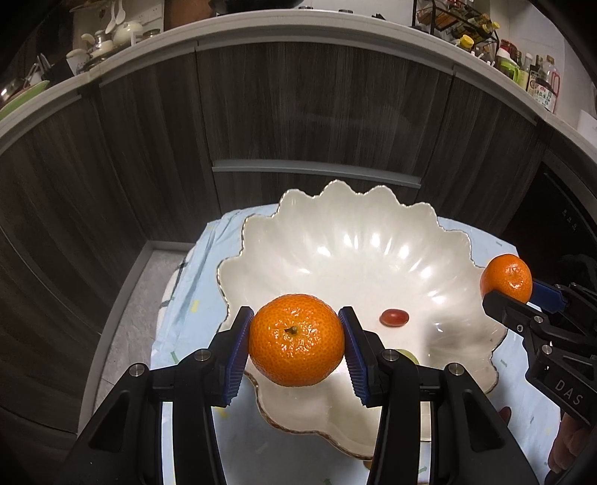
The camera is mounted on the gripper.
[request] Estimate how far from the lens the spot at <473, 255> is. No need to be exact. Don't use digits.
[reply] Twenty-nine centimetres.
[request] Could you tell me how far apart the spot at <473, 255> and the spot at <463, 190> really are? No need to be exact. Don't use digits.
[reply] Thirty-eight centimetres.
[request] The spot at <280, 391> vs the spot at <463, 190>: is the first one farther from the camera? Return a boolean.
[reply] False
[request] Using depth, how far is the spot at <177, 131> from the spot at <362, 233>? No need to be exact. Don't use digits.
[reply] Fifty-three centimetres.
